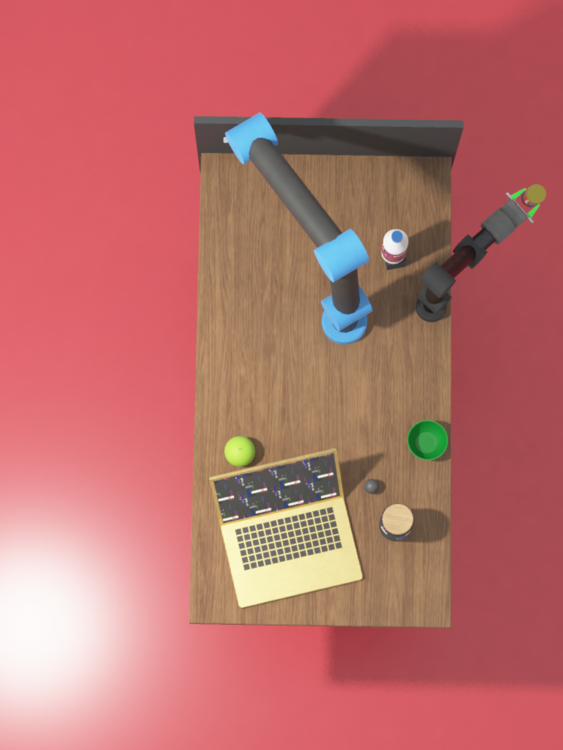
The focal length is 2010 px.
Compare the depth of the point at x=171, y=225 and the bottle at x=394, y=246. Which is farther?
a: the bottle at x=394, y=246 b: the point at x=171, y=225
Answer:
b
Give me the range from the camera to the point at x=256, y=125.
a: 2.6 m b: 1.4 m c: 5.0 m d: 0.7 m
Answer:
c
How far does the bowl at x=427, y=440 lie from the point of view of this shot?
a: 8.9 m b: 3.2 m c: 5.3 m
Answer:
c
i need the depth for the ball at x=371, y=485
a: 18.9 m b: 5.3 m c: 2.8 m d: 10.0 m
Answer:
b
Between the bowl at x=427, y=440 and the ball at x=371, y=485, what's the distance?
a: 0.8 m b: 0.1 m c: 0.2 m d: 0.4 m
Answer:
c
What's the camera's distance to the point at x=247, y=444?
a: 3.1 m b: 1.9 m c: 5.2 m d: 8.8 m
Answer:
c
